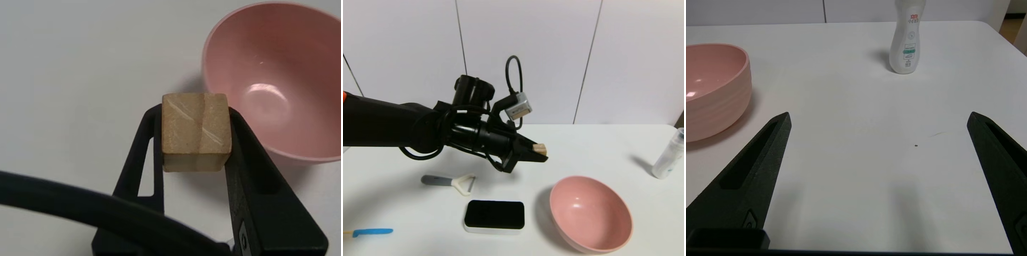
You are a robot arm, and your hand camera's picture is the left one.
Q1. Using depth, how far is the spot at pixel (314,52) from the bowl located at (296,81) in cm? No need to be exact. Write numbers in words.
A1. three centimetres

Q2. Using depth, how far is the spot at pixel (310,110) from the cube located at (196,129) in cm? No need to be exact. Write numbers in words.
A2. nineteen centimetres

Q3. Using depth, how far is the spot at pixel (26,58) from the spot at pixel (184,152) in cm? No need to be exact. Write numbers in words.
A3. twenty-six centimetres

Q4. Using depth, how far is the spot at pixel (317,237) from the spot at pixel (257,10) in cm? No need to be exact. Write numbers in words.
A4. twenty-two centimetres

